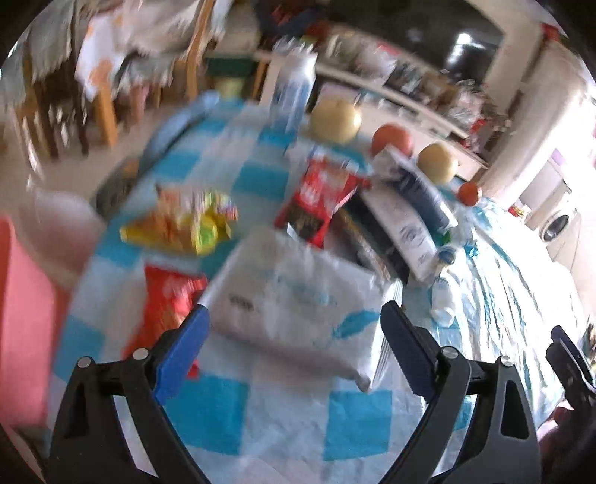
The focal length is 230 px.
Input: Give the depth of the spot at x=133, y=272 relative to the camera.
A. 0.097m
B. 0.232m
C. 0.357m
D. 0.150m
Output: D
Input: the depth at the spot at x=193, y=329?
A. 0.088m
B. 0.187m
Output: A
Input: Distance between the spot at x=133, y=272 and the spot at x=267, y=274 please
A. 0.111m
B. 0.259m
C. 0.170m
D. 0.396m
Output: A
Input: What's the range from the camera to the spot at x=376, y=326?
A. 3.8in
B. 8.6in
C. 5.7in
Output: C
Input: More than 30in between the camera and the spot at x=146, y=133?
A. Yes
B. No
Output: A
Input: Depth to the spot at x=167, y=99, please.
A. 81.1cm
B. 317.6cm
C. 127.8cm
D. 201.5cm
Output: C
